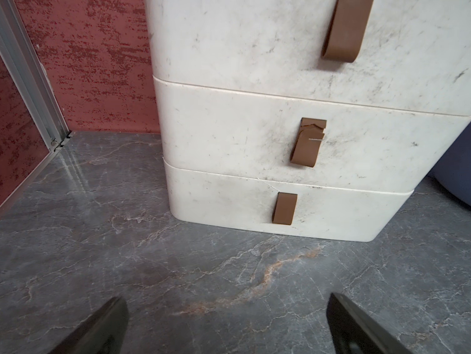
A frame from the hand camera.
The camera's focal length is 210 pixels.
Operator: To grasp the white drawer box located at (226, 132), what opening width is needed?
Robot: The width of the white drawer box located at (226, 132) is 3.0 in.
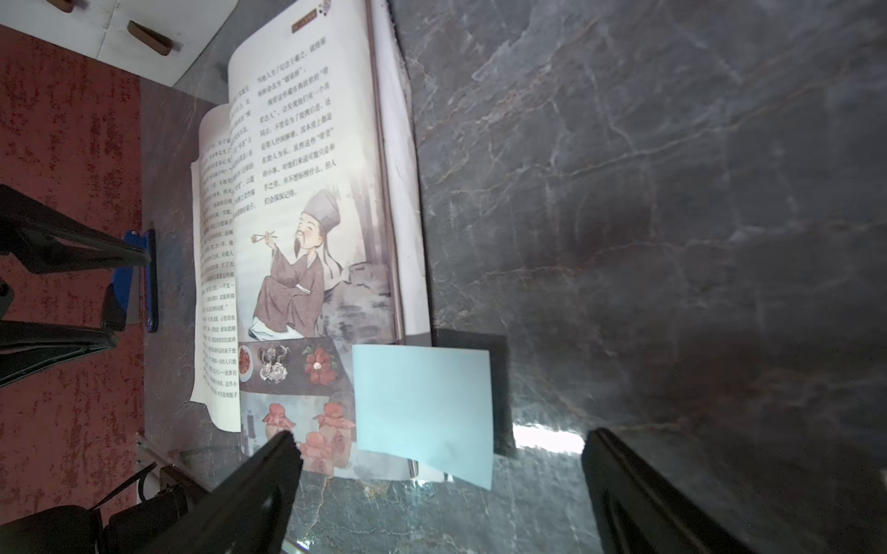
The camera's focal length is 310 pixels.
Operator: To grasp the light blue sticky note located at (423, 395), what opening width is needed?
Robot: The width of the light blue sticky note located at (423, 395) is 2.1 in.
